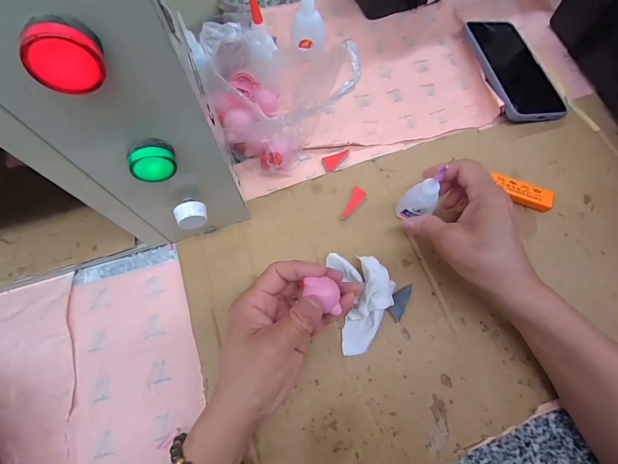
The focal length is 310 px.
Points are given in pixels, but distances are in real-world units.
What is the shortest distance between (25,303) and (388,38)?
0.533 m

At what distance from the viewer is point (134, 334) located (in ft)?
0.987

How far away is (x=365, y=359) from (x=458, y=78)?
1.211ft

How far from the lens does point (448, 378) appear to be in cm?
28.1

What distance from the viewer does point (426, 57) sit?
1.388ft

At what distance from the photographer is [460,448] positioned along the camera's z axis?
263 mm

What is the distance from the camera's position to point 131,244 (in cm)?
31.4

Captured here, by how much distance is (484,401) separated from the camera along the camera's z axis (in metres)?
0.275

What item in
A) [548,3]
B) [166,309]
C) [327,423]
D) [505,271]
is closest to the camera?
[505,271]

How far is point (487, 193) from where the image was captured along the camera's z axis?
260 millimetres

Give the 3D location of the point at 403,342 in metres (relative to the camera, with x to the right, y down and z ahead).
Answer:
(0.089, 0.104, 0.293)

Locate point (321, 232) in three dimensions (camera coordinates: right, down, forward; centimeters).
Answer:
(1.3, 0.1, 33.3)

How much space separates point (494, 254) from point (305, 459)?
0.229 m

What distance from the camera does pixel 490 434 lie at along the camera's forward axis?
267 millimetres

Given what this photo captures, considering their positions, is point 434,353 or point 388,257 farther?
point 388,257

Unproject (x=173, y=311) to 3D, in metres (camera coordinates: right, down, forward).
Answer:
(-0.133, 0.078, 0.306)

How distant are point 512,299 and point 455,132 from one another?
216 millimetres

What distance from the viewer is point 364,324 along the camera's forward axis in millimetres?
292

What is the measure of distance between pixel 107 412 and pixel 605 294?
0.484 metres

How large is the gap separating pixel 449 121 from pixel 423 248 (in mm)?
172

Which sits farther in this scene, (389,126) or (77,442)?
(389,126)

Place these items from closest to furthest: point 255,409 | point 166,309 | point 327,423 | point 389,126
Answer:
point 255,409 → point 327,423 → point 166,309 → point 389,126

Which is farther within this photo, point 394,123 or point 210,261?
point 394,123
